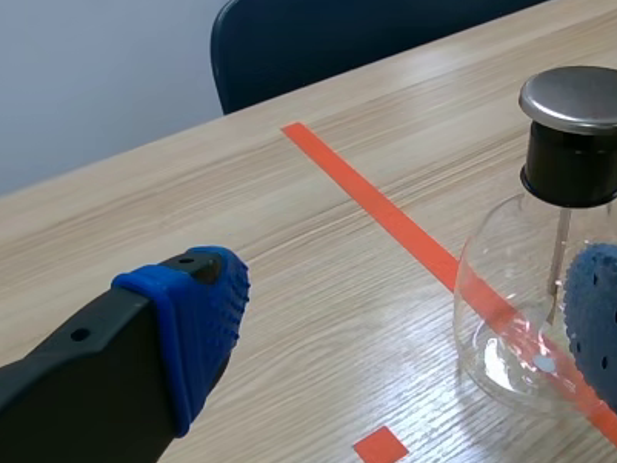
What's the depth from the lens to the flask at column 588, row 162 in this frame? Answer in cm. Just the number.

21.3

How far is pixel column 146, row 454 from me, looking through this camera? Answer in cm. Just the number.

10.0

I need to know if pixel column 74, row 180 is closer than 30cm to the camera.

no

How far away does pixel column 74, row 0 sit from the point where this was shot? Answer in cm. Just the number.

142.4

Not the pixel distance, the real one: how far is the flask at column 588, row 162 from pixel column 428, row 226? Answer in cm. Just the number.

20.0

